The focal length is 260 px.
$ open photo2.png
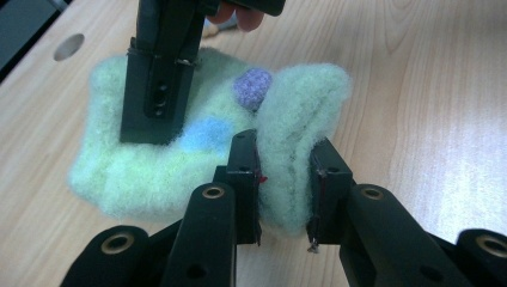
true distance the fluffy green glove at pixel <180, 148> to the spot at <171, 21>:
0.05 m
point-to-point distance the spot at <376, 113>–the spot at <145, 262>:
0.16 m
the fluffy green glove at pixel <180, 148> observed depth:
0.10 m
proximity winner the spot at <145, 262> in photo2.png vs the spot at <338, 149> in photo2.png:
the spot at <145, 262> in photo2.png
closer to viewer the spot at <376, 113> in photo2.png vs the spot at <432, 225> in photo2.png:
the spot at <432, 225> in photo2.png
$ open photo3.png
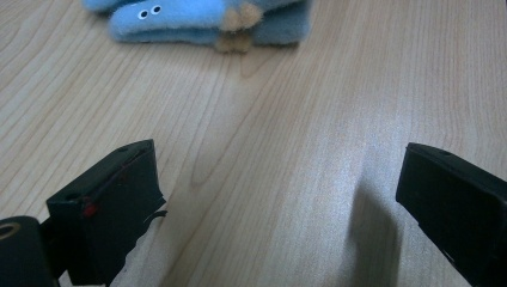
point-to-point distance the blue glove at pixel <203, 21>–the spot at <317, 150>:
0.08 m
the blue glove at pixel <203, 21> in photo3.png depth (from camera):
0.12 m
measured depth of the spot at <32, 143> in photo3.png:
0.11 m
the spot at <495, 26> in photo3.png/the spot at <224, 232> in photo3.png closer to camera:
the spot at <224, 232> in photo3.png
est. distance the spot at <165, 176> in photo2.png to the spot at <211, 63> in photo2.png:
0.05 m
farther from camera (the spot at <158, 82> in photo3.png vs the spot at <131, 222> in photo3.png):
the spot at <158, 82> in photo3.png
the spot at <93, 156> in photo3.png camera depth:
0.11 m
